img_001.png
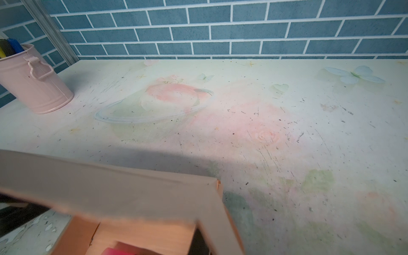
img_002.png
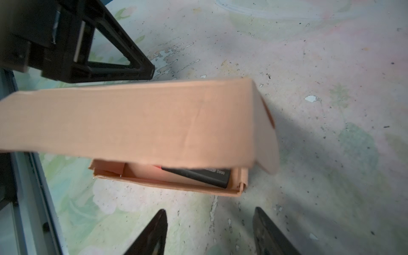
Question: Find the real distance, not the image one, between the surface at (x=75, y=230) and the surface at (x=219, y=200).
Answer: about 17 cm

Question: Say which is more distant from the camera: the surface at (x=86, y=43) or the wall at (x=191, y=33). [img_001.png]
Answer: the surface at (x=86, y=43)

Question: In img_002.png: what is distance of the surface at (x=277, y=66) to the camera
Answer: about 21 cm

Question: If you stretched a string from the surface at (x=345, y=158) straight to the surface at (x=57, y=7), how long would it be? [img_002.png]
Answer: about 27 cm

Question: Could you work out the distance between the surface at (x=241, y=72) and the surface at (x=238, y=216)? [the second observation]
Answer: about 18 cm

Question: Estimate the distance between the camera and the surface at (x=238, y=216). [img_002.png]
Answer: about 14 cm

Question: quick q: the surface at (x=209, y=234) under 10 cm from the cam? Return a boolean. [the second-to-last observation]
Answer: true

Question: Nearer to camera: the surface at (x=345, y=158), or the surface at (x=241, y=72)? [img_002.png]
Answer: the surface at (x=345, y=158)

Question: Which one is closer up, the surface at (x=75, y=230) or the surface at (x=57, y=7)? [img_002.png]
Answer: the surface at (x=57, y=7)

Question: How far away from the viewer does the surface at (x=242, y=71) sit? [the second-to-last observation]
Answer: about 41 cm

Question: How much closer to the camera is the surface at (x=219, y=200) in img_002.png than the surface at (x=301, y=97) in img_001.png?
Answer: 17 cm

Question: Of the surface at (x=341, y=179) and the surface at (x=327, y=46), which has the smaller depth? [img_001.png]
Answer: the surface at (x=341, y=179)

